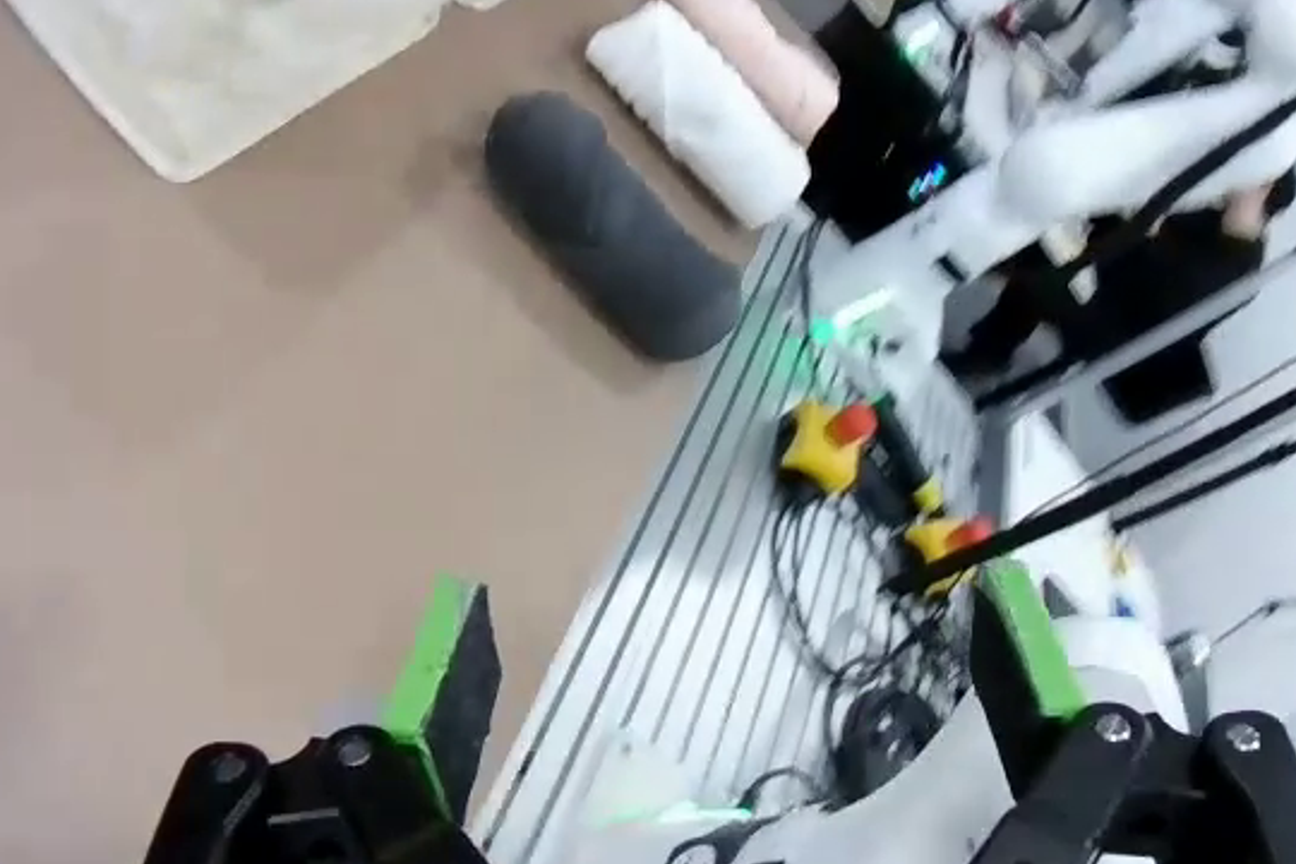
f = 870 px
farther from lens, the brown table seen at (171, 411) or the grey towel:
the grey towel
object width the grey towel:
8.3 cm
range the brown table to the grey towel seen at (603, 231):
28.8 cm
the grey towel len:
21.2 cm
